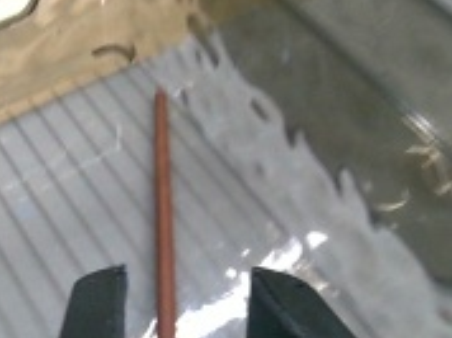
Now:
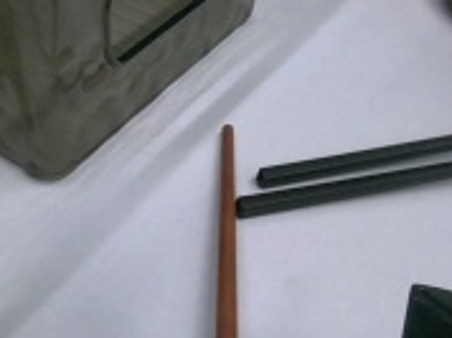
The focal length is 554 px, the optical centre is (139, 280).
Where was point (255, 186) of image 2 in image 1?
out of view
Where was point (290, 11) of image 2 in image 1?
out of view
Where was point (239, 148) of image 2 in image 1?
out of view
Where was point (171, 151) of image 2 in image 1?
out of view
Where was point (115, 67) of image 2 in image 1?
out of view
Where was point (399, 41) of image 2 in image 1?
out of view
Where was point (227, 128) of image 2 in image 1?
out of view
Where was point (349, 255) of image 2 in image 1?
out of view
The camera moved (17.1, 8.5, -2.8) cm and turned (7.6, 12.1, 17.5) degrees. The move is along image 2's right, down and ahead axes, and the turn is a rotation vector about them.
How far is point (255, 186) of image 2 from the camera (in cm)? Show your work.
Same point in image 1: out of view, so can't triangulate
Depth by eye ≈ 20.9 cm
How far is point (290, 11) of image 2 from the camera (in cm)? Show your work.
Same point in image 1: out of view, so can't triangulate
Depth by eye ≈ 27.4 cm
